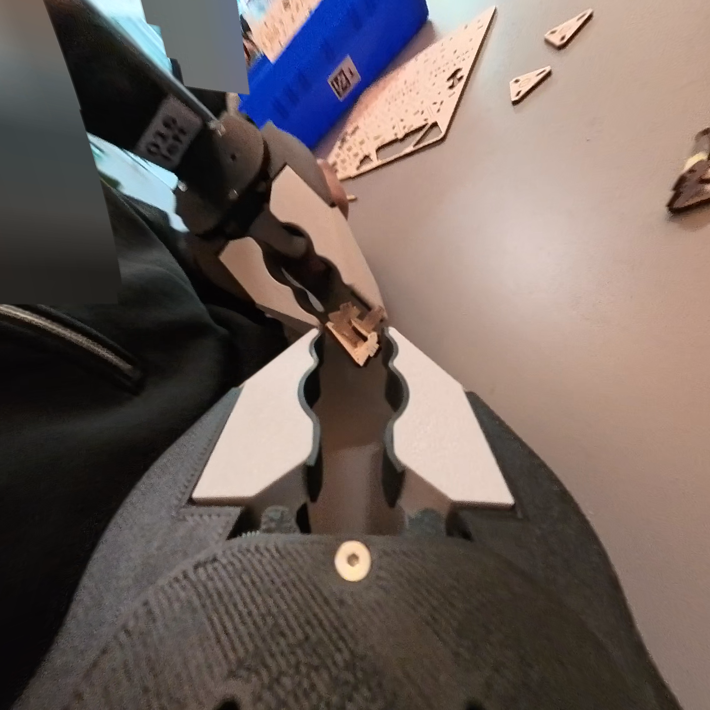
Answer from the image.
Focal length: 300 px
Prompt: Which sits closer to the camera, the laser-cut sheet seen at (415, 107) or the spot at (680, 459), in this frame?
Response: spot at (680, 459)

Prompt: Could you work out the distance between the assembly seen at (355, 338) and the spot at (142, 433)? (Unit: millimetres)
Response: 130

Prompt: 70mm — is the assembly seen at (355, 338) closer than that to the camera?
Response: nope

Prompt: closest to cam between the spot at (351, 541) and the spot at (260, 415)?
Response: spot at (351, 541)

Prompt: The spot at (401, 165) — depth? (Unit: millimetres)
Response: 287

